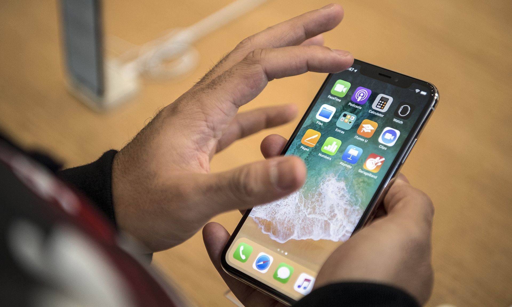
> Before I go further, how long is the smartphone screen @ [335, 177]? Report lengths in mm.
132 mm
> More than 40 mm wide: is that true of the smartphone screen @ [335, 177]? Reply YES or NO.
YES
> What's the depth of the smartphone screen @ [335, 177] in this frame? Report lengths in mm.
295 mm
